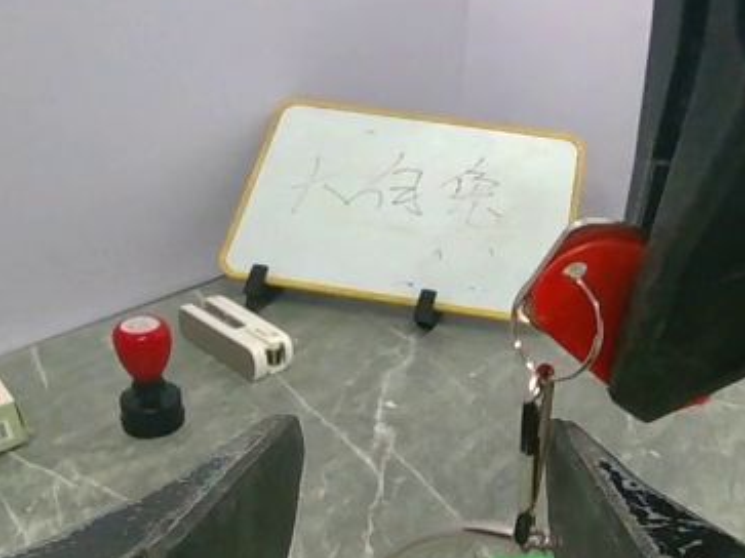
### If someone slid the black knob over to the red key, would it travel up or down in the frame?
up

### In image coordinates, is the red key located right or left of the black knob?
right

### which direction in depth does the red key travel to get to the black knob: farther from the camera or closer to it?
farther

